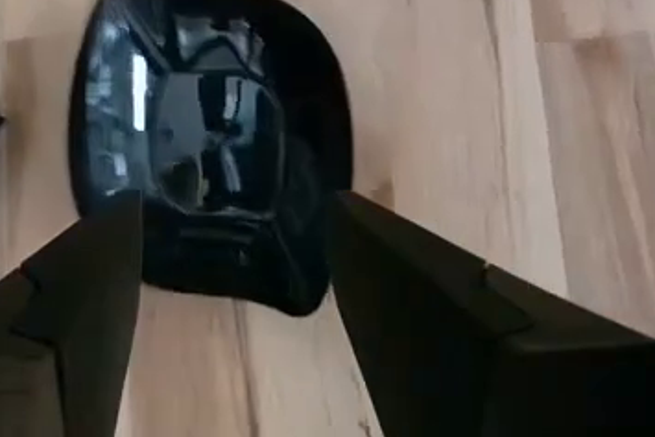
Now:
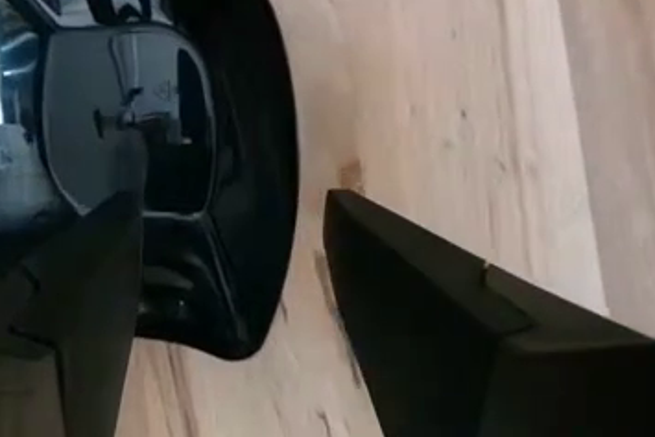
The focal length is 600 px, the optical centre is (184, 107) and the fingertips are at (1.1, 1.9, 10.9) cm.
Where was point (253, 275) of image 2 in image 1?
[312, 257]
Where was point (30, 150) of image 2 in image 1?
[144, 159]
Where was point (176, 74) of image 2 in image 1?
[254, 109]
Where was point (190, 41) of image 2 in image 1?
[268, 85]
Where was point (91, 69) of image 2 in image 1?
[193, 102]
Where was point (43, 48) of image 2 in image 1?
[159, 85]
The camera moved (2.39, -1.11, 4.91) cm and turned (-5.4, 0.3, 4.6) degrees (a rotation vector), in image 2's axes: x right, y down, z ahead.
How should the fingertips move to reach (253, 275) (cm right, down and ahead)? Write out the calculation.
In image 1: (312, 257)
Lens distortion: small
With the camera's turn undone = (312, 257) rotated by (5.4, -0.3, -4.6) degrees = (316, 188)
Shift in y = 188 - 275 = -87 px
Pixels from centre = 188 - 107 = 81 px
Depth = (focal length × move down - pixels from centre × move ahead) / shift = (600 × (-1.11) - 81 × 4.91) / (-87) = (-666 - 397.71) / (-87) = -1063.71 / (-87) = 12.2 cm
Right of the camera = (x - centre x) × depth / focal length = (253 - 184) × 12.2 / 600 = 1.4 cm
Down from the camera = (y - centre y) × depth / focal length = (275 - 107) × 12.2 / 600 = 3.4 cm
From the fingertips = (right, down, depth) - fingertips = (1.4, 3.4, 12.2) - (1.1, 1.9, 10.9) = (0.3, 1.5, 1.3) cm
Between the fingers? no
